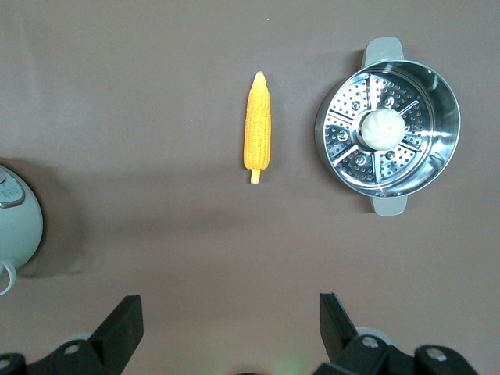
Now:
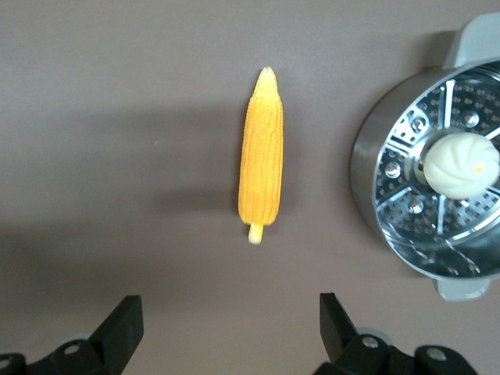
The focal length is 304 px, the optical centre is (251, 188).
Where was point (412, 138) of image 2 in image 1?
[353, 114]
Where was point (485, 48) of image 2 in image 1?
[379, 56]
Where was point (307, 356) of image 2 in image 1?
[294, 276]
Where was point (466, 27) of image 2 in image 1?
[368, 45]
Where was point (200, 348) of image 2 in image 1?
[217, 269]
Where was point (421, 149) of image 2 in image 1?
[359, 121]
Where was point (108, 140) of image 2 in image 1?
[161, 119]
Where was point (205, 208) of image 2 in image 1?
[222, 164]
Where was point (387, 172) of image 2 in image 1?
[339, 136]
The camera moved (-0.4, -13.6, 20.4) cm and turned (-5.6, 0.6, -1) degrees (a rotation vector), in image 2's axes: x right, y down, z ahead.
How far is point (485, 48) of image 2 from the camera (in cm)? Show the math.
Same point in image 1: (379, 56)
Lens distortion: small
Without the rotation = (379, 56) rotated by (5.6, -0.6, 1) degrees = (384, 22)
Parallax in x = 384 − 485 = -101 px
Pixels from centre = 384 − 251 = 133 px
Depth = (focal length × move right − pixels from centre × move ahead) / parallax = (304 × (-0.4) − 133 × 20.4) / (-101) = (-121.6 − 2713.2) / (-101) = -2834.8 / (-101) = 28.1 cm
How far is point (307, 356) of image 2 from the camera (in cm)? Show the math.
Same point in image 1: (294, 276)
Lens distortion: small
Without the rotation = (294, 276) rotated by (5.6, -0.6, 1) degrees = (289, 245)
Parallax in y = 245 − 356 = -111 px
Pixels from centre = 245 − 188 = 57 px
Depth = (focal length × move down − pixels from centre × move ahead) / parallax = (304 × (-13.6) − 57 × 20.4) / (-111) = (-4134.4 − 1162.8) / (-111) = -5297.2 / (-111) = 47.7 cm
